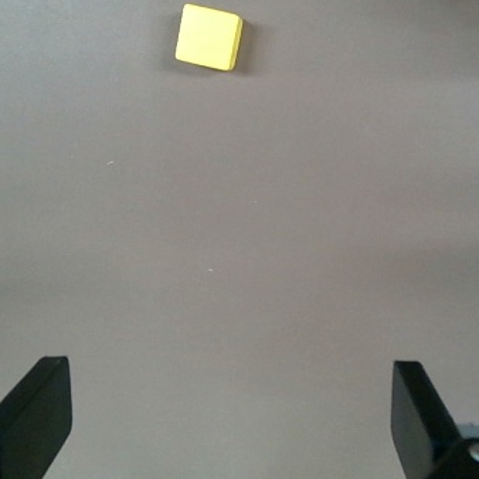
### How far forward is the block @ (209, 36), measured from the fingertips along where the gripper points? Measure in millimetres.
Approx. 343 millimetres.

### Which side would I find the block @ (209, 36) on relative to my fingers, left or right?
The answer is left.

